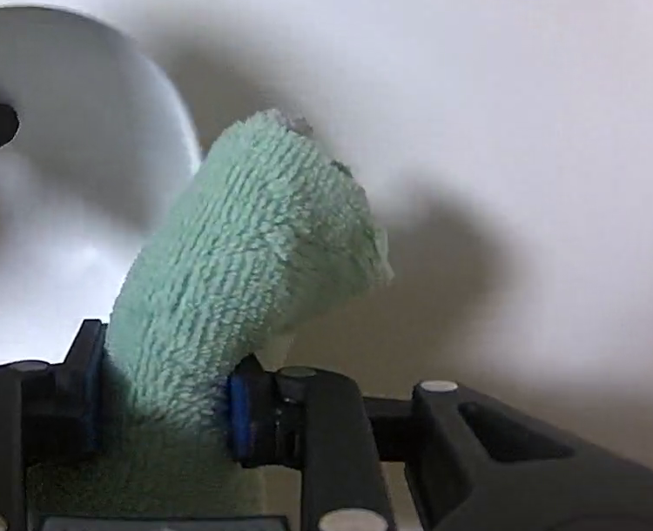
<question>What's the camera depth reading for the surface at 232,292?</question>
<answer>0.113 meters</answer>
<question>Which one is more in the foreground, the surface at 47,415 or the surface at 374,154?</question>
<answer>the surface at 47,415</answer>
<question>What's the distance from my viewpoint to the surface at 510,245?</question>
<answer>0.286 meters</answer>
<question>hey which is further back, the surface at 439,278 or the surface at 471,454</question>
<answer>the surface at 439,278</answer>
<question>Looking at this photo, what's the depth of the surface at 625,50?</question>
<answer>0.308 meters</answer>
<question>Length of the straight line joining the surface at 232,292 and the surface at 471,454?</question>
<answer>0.054 meters</answer>
